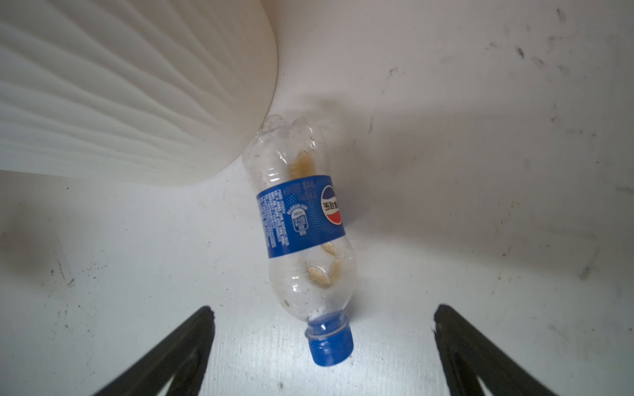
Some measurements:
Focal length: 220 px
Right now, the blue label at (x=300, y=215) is 2.2 inches from the gripper tips.
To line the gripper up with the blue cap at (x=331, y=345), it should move 0.2 inches right and 2.1 inches down.
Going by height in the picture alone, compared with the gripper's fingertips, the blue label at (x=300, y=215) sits higher.
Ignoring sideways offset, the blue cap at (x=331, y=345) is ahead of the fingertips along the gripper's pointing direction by 0.9 inches.
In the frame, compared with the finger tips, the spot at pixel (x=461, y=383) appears lower.
